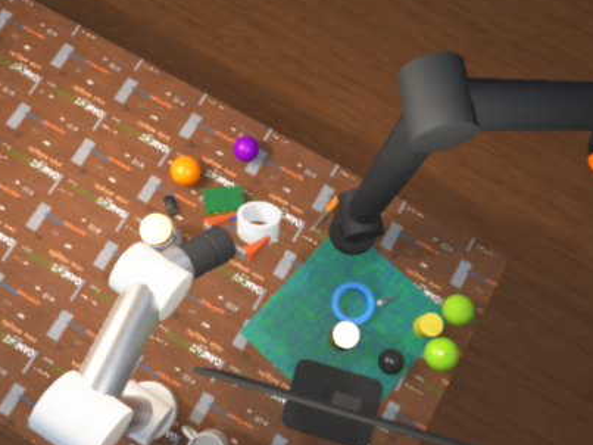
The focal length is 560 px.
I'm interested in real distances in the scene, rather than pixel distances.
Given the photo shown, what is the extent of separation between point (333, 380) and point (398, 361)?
0.165 m

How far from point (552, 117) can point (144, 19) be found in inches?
83.73

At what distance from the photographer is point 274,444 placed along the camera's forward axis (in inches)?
51.24

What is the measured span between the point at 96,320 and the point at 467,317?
2.984 ft

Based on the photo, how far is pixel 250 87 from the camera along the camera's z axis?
2.439 meters

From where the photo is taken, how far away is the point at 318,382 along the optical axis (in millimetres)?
1332

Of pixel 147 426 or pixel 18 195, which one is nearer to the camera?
pixel 147 426

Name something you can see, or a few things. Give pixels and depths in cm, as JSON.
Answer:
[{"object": "ball", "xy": [246, 149], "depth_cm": 143.2}, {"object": "jar", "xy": [159, 232], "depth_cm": 131.4}]

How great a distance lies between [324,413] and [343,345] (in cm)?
19.6

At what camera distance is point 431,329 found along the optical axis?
51.60 inches

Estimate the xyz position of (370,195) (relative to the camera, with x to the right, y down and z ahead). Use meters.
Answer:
(0.143, -0.051, 1.076)

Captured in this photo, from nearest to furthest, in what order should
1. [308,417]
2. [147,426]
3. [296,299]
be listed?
1. [147,426]
2. [308,417]
3. [296,299]

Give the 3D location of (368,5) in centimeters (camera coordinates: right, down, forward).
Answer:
(32.5, -96.6, 255.8)

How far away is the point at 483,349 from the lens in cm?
215.9

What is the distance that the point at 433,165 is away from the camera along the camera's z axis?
2.361 meters

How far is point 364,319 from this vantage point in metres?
1.361

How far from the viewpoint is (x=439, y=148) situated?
79.9 cm
